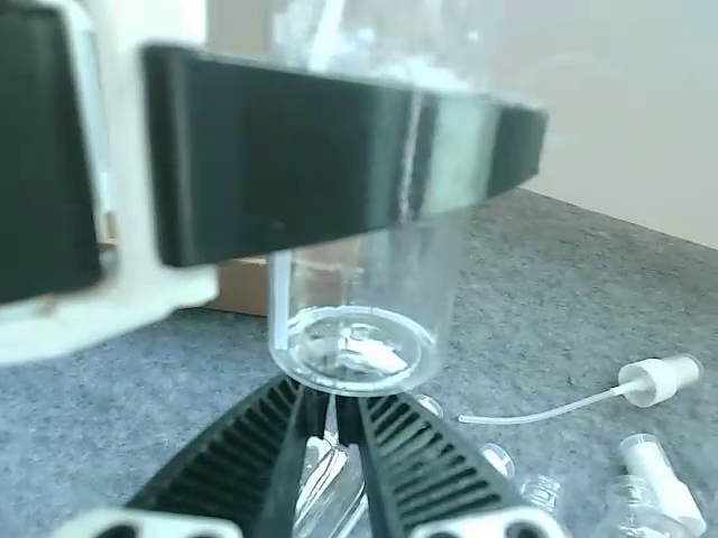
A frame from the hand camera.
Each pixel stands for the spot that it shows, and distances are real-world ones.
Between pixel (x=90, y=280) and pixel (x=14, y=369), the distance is 25.6 centimetres.
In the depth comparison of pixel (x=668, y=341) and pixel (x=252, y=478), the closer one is pixel (x=252, y=478).
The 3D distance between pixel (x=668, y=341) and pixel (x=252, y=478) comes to 29.9 centimetres.
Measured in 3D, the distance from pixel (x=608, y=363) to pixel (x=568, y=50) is 24.5 centimetres.
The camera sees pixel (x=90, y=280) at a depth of 5.8 centimetres.
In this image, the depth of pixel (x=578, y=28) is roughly 37.9 centimetres.
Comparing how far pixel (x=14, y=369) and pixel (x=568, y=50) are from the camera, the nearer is pixel (x=14, y=369).
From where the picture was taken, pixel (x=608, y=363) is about 28.9 centimetres away.
